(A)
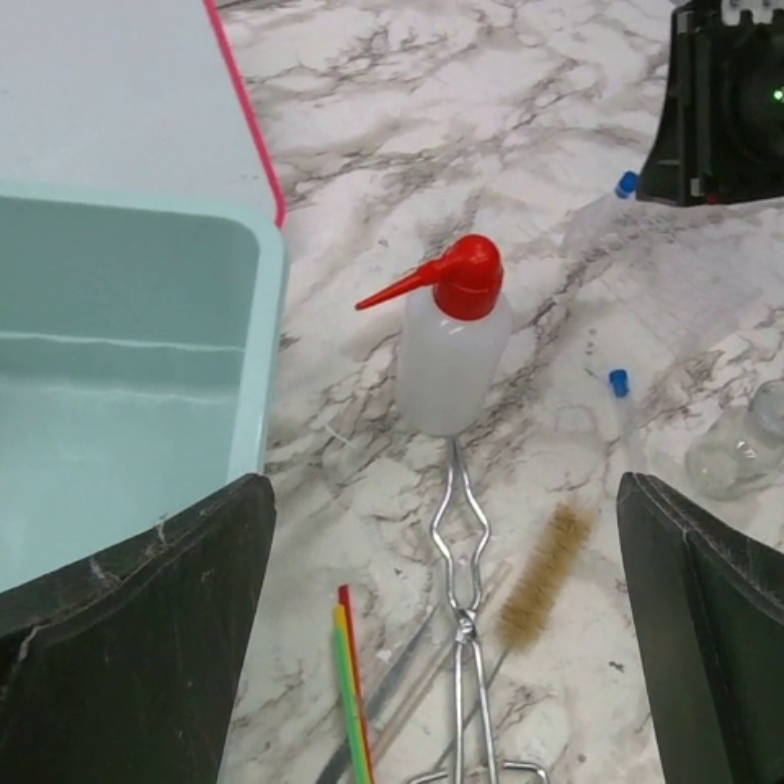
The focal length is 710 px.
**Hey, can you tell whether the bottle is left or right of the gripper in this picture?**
right

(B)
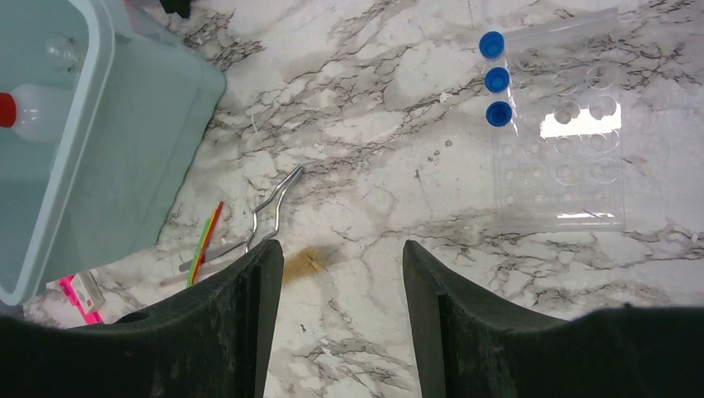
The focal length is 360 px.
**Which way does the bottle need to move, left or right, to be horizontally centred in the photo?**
right

